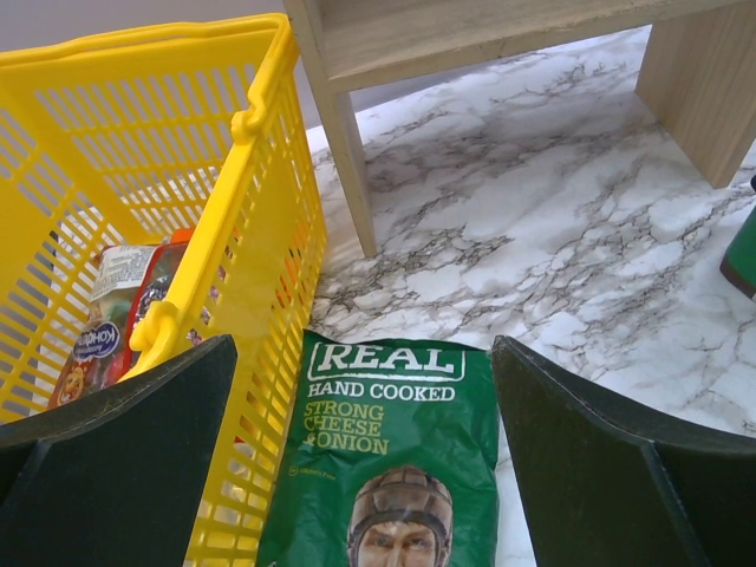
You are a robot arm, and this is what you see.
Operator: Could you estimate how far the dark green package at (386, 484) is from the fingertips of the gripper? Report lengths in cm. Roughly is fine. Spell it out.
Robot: twenty-two centimetres
